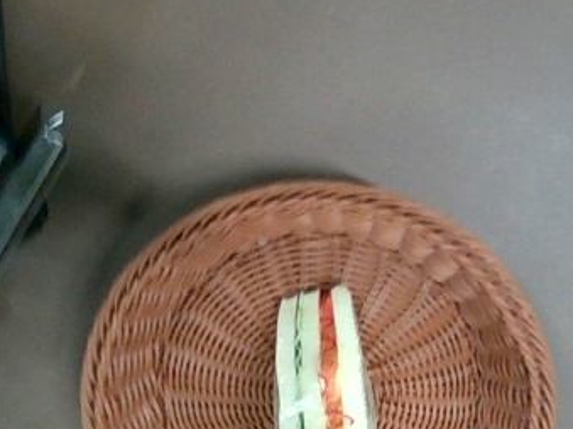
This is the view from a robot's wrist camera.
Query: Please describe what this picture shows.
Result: The picture shows a wrapped sandwich lying in a round, brown woven basket on a plain surface, with part of a dark gripper visible at the left edge.
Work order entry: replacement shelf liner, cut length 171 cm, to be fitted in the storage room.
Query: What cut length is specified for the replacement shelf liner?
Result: 171 cm
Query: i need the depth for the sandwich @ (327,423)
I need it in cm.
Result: 36.0 cm
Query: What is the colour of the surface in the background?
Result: The surface is a brownish grey.
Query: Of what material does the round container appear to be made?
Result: It appears to be made of woven wicker or a similar woven material.
